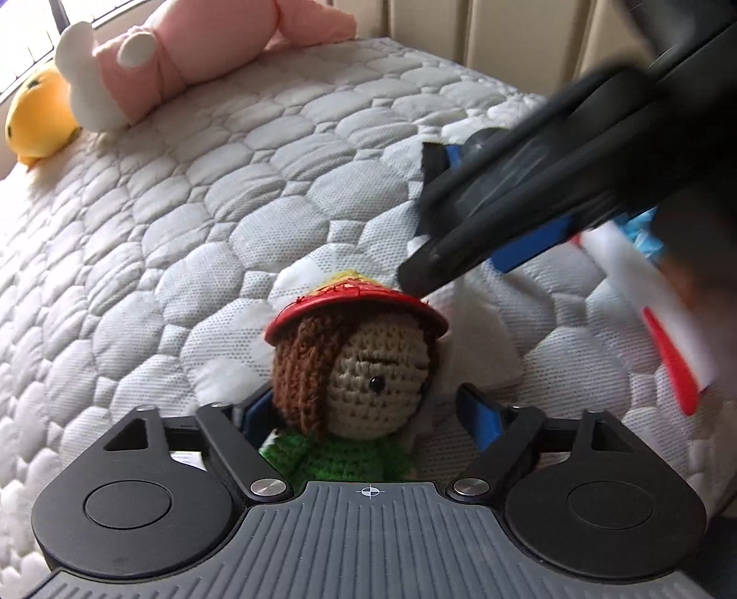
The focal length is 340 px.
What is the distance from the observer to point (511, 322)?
19.1 cm

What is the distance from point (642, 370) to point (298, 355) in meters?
0.20

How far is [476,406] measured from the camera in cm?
12.1

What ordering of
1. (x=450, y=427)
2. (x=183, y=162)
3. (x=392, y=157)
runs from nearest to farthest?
(x=450, y=427)
(x=392, y=157)
(x=183, y=162)

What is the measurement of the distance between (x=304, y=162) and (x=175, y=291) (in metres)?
0.16

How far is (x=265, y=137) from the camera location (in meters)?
0.32

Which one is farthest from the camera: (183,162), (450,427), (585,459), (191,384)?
(183,162)

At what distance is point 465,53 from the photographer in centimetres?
40.9

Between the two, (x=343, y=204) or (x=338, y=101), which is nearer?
(x=343, y=204)

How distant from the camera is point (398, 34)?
475 millimetres

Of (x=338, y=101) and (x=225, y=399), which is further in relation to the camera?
(x=338, y=101)

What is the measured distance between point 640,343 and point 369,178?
0.775 ft

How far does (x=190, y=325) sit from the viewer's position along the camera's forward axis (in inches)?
8.28

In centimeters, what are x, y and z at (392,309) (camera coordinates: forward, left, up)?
(12.4, -0.8, -0.2)

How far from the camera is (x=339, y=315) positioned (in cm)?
12.1

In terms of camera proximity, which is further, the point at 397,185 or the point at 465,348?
the point at 397,185

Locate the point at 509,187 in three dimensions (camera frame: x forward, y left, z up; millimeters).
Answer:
(82, -37, 31)

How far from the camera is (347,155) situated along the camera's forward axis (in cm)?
28.5

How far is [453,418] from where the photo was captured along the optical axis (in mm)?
166

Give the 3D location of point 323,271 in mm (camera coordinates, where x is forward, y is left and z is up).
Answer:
(221, 30, 21)

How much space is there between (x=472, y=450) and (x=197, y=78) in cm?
62.2

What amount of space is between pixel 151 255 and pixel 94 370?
0.356ft
